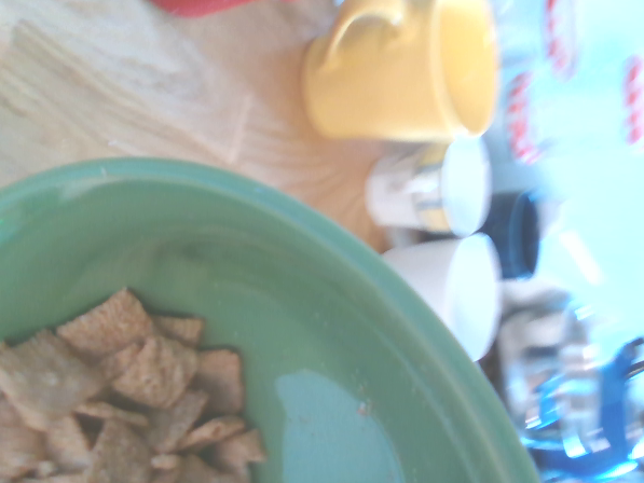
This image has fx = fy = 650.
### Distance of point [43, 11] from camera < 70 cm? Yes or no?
Yes.

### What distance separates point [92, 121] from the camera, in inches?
About 13.3 in.

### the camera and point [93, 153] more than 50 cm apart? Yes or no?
No.

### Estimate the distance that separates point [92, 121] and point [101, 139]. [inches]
About 0.4 in.

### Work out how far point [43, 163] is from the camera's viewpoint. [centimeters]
About 31.5 cm.

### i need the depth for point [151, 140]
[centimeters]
About 36.9 cm.

